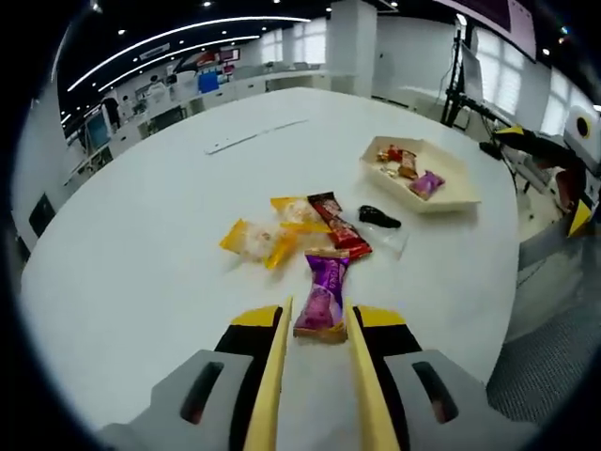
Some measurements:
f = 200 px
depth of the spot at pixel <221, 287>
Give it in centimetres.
Looks like 16.9 cm.

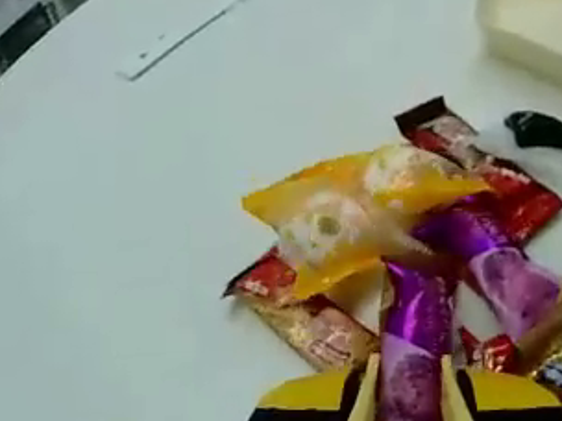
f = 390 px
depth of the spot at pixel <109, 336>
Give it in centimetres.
Looks like 20.1 cm.

